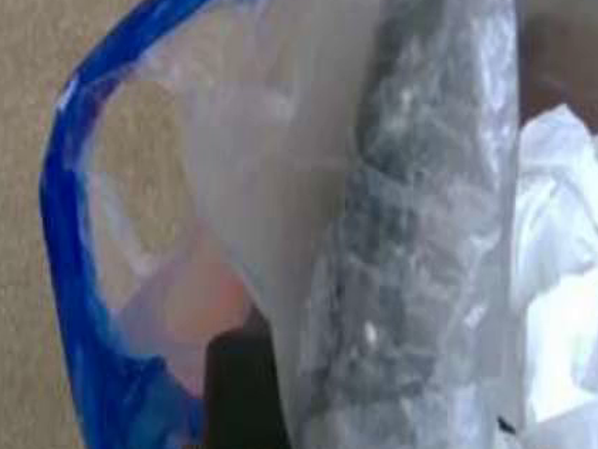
Find the depth of pixel 4,74. Use centimeters. Round it. Return JSON. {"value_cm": 45}
In the actual world, pixel 50,7 is how far from pixel 14,317 in centimeters? Round it. Return JSON. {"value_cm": 16}
Could you tell me how far apart pixel 68,37 and pixel 120,138 really are in centimeters? Round it. Return JSON. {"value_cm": 6}
Depth to pixel 120,138, please. Use centimeters. Round it. Return JSON. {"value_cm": 48}
